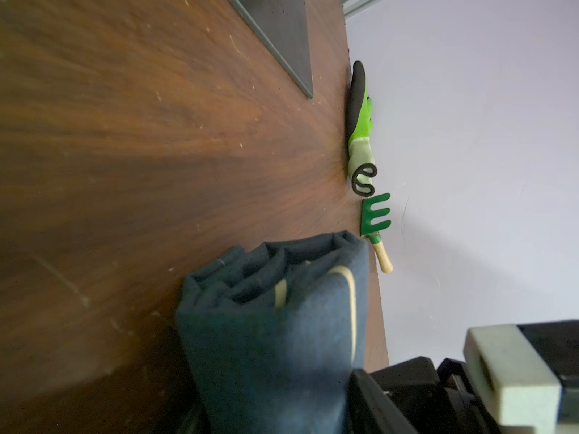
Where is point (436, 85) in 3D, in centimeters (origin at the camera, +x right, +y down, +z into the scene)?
(29.1, -24.4, 50.7)

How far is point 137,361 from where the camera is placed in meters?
0.072

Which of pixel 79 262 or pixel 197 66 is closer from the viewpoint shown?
pixel 79 262

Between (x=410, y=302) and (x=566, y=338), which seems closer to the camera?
(x=566, y=338)

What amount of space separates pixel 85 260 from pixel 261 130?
11.4 cm

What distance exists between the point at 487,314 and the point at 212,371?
0.644 m

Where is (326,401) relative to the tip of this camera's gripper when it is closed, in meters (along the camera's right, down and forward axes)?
(0.016, -0.001, -0.021)

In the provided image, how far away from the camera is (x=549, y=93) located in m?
0.449

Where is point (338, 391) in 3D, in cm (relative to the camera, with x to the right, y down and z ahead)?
(1.5, 5.2, 7.6)

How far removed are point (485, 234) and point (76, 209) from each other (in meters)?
0.633

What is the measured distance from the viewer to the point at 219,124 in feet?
0.380

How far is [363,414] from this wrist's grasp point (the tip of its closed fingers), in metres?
0.033

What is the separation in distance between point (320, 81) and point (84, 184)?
0.912 feet

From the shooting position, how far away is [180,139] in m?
0.094

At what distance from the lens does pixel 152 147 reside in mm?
82

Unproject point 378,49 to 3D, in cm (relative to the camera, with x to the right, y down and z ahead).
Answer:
(18.8, -33.4, 53.9)

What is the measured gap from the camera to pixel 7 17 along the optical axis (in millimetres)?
54

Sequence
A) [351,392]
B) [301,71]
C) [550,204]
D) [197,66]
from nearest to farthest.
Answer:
[351,392] < [197,66] < [301,71] < [550,204]

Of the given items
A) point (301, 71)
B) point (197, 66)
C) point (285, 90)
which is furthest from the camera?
point (301, 71)

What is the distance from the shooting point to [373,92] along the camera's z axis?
0.554 metres

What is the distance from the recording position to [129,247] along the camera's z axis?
0.073m

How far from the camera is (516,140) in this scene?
1.553 feet

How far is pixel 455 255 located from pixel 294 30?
517 mm

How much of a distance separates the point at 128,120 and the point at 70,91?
0.049 feet

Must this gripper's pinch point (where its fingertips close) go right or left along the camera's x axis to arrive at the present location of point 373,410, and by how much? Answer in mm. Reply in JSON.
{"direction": "right", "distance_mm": 29}

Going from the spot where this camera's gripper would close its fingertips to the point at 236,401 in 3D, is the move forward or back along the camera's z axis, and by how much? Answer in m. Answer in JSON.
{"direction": "back", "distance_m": 0.026}

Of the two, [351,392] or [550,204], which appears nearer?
[351,392]
